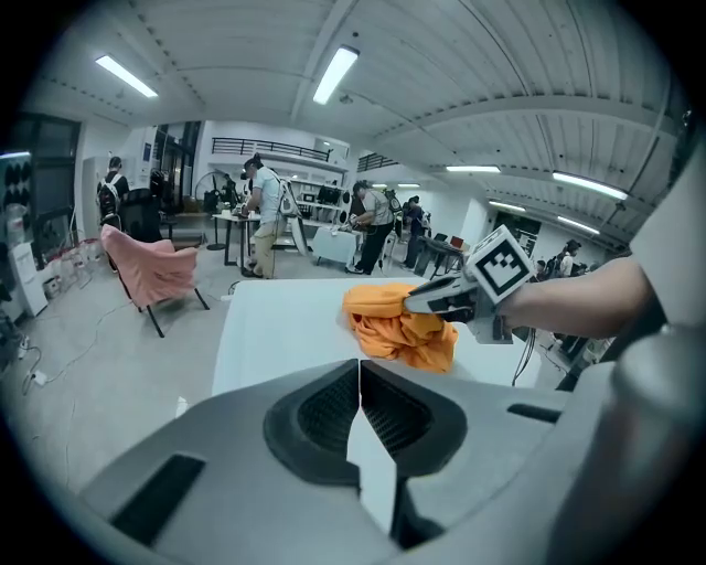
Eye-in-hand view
From where this photo was taken, how far away is pixel <407, 306>? Reply in plain English.

In this image, the depth of pixel <407, 306> is roughly 27.5cm.

How far back from the lens is pixel <368, 268>? Reply in plain English.

The range from the camera to pixel <368, 268> is 279.4cm.

How far does the camera sit from pixel <255, 358>? Reply in plain English.

The image puts pixel <255, 358> at a depth of 24.0cm.

Depth reading at pixel <387, 213>? Reply in plain English.

In this image, the depth of pixel <387, 213> is roughly 239.5cm.

